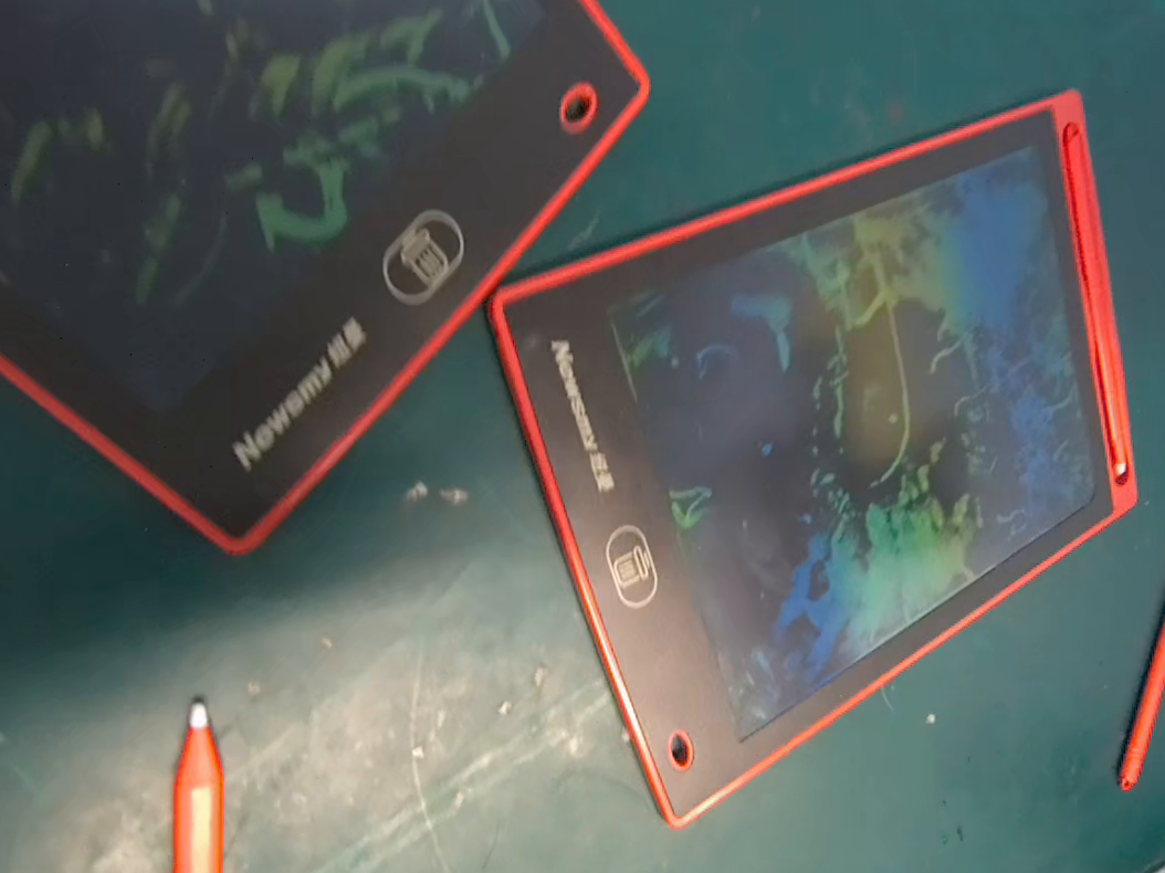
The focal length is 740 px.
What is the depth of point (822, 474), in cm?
22.1
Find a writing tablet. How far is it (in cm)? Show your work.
Position in the image: (821, 391)
Edges: (775, 193), (934, 647)
Apparent span = √((934 - 775)² + (647 - 193)²) = 481 px
True span ≈ 14.6 cm
Distance from the camera = focal length × true span / apparent span = 740 × 14.6 / 481 = 22.5 cm
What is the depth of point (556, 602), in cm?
18.9
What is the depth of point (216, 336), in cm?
15.1
